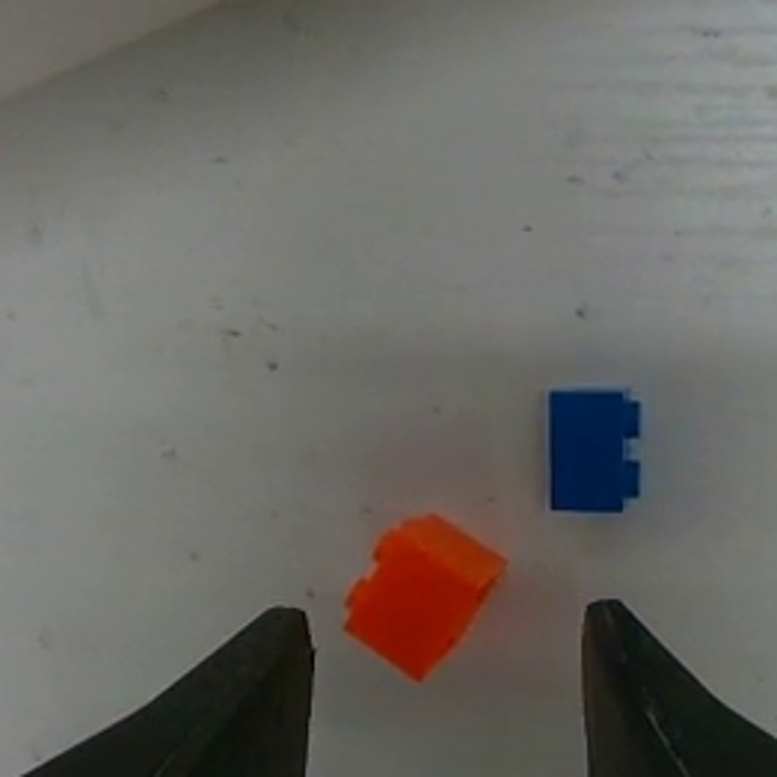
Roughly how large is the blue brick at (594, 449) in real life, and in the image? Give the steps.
True size ≈ 1.6 cm
Endpoints: (594, 389), (594, 511)
Apparent size = 511 - 389 = 122 px
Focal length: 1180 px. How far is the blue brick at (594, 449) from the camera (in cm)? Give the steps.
Distance = focal length × true size / apparent size = 1180 × 1.6 / 122 = 15.5 cm
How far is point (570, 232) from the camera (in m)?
0.156
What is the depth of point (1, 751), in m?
0.188
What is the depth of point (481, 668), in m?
0.168
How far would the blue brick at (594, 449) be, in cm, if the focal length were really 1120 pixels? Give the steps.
Distance = focal length × true size / apparent size = 1120 × 1.6 / 122 = 14.7 cm
